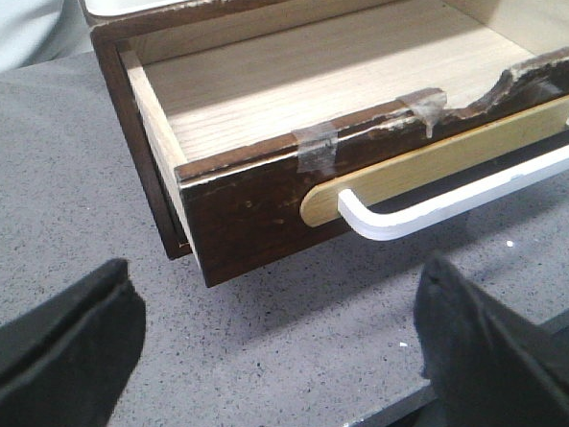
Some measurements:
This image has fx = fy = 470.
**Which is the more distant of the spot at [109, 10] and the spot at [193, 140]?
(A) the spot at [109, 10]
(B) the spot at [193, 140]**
B

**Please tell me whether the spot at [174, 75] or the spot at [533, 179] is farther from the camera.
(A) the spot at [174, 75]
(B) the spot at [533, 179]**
A

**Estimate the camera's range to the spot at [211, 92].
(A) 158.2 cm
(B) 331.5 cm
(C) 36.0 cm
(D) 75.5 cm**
C

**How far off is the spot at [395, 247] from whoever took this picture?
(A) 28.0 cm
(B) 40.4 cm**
B

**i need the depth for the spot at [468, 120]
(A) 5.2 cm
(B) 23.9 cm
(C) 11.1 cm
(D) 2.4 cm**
B

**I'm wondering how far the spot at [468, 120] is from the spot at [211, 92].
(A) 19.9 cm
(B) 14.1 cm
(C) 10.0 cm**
A

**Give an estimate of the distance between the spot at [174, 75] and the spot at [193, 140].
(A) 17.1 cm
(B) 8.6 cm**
B

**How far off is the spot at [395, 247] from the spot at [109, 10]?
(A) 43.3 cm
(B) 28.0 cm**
B

